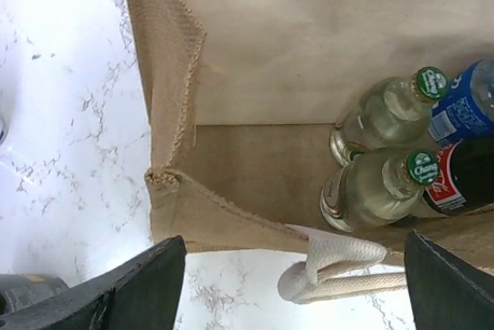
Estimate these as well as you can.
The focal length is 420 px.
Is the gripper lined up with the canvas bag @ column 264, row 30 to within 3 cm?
nope
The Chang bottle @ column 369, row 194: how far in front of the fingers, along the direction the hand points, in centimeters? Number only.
13.1
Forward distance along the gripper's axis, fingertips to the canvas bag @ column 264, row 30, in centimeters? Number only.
20.9
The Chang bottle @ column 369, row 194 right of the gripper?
yep
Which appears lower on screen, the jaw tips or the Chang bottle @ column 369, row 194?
the jaw tips
